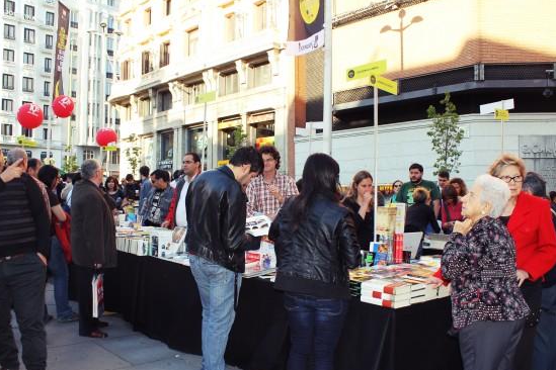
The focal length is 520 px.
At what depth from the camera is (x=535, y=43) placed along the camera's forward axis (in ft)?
59.5

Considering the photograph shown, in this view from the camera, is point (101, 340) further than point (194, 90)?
No

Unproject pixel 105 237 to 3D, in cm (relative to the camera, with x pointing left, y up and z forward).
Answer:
(189, -57, 562)

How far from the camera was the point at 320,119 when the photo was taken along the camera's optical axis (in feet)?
80.5

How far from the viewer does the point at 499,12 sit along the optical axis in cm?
1827

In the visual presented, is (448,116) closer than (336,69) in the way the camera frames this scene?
Yes

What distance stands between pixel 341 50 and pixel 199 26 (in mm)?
11683

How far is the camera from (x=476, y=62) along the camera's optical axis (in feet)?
59.3

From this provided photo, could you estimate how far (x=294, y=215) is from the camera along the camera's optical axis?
3.33m

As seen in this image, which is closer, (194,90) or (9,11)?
(194,90)

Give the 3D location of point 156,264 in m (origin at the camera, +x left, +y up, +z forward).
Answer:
(1.29, -0.84, 5.44)

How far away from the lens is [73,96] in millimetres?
65810

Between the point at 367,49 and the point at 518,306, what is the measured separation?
65.5 feet

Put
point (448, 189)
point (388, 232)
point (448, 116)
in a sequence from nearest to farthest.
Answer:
point (388, 232) < point (448, 189) < point (448, 116)

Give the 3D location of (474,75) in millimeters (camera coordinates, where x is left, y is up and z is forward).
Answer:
(-6735, 3765, 18008)

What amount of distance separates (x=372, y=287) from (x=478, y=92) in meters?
16.4

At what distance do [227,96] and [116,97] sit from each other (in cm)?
1406

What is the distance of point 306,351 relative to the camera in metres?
3.37

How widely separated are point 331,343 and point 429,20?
1859cm

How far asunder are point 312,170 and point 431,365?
1.87 metres

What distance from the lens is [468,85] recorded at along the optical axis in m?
17.9

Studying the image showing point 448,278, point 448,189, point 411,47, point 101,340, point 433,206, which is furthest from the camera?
point 411,47

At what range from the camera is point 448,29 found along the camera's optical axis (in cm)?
1908
